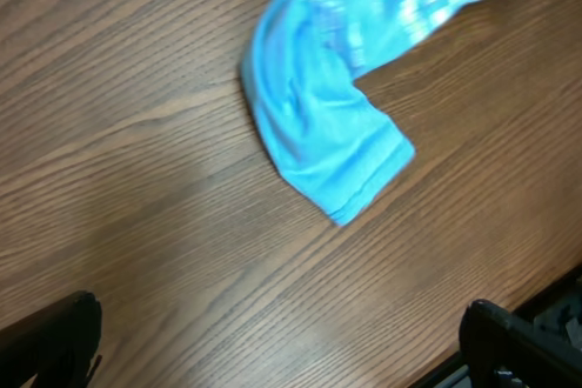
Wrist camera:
[INFO] planar TCP move to the blue cloth at 354,12: Right 2.6 in and up 2.1 in.
[INFO] forward distance from the fingertips along the approach axis to the blue cloth at 354,12: 12.2 in.
